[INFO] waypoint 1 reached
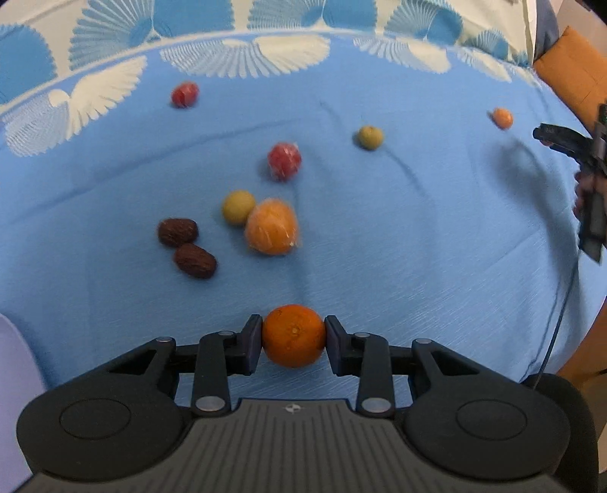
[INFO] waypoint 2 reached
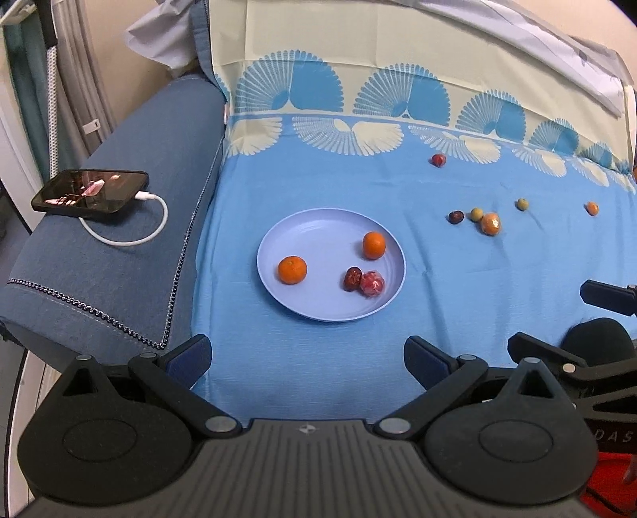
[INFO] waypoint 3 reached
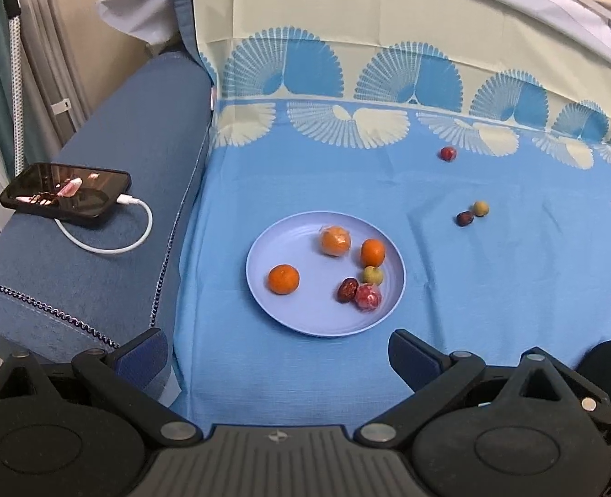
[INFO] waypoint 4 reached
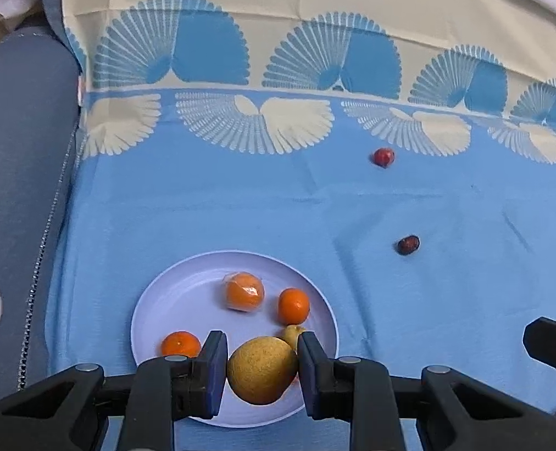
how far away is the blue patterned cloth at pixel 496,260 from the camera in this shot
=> about 516 mm
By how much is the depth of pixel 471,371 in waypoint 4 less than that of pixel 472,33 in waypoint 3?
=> 217 mm
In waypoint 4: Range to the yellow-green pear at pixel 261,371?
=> about 124 mm
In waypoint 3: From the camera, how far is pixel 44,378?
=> about 65 mm
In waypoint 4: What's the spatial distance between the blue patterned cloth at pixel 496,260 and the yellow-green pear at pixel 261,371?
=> about 503 mm
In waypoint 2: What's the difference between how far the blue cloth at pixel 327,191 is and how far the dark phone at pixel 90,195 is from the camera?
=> about 275 mm
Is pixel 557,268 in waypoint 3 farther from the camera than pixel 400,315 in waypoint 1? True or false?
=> true
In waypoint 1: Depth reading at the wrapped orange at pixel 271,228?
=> about 172 mm
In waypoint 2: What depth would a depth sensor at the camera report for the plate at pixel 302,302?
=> about 367 mm
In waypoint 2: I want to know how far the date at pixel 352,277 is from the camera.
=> about 372 mm
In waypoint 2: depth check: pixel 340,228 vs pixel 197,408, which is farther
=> pixel 340,228
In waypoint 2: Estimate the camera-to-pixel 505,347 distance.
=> about 320 mm
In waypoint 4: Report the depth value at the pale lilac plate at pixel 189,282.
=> about 421 mm
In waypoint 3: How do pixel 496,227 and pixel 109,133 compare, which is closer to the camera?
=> pixel 109,133
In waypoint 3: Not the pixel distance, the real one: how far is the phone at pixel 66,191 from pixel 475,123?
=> about 842 mm
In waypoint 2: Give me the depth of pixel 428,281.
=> about 391 mm
